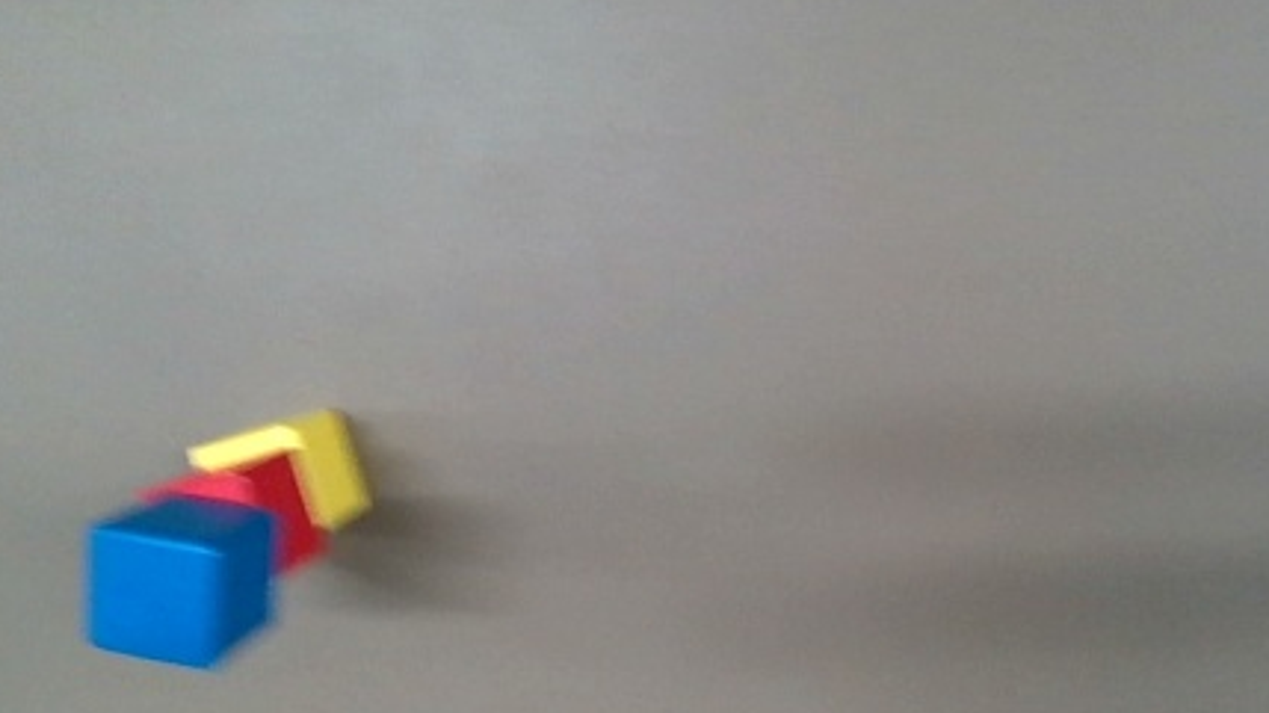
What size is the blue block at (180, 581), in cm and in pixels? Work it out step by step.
Actual size ≈ 6.2 cm
Endpoints: (180, 501), (180, 664)
Size in pixels = 664 - 501 = 163 px
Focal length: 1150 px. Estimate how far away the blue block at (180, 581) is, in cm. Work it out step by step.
Depth = focal length × actual size / size in pixels = 1150 × 6.2 / 163 = 43.7 cm
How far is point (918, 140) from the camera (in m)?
0.499
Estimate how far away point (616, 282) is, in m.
0.526
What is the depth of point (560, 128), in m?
0.516
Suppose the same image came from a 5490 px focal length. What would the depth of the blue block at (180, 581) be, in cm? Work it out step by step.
Depth = focal length × actual size / size in pixels = 5490 × 6.2 / 163 = 208.8 cm
